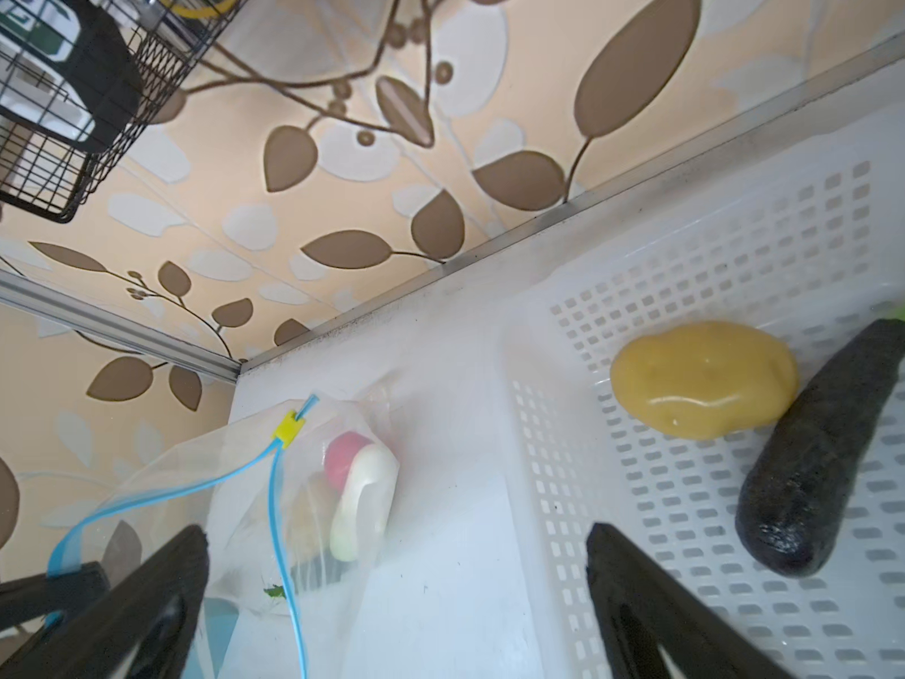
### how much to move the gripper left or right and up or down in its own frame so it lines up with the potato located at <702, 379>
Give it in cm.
18.2 centimetres right; 3.8 centimetres down.

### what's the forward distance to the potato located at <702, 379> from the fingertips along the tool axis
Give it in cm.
12.6 centimetres.

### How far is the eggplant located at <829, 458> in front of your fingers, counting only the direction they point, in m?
0.081 metres.

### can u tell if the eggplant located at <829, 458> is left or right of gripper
Right.

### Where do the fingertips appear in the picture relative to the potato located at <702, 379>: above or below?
Below.

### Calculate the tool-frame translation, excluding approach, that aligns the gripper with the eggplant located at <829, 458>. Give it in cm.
22.1 centimetres right; 5.4 centimetres down.

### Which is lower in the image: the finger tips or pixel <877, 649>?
Pixel <877, 649>.

